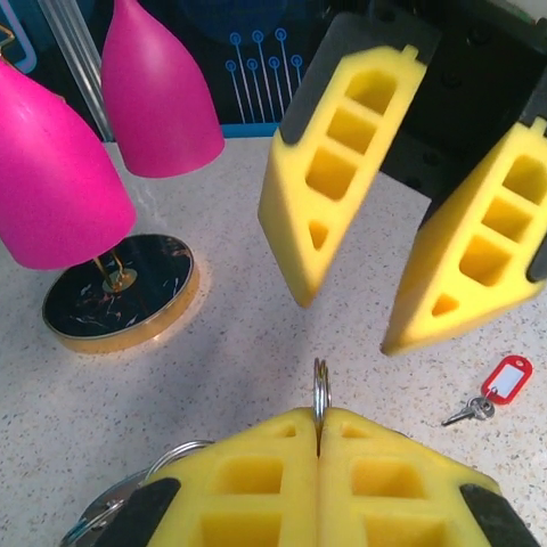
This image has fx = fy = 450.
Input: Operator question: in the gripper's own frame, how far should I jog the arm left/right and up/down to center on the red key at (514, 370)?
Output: 5.8 in to the right; 5.7 in down
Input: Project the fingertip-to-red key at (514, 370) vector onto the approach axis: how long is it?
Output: 7.8 in
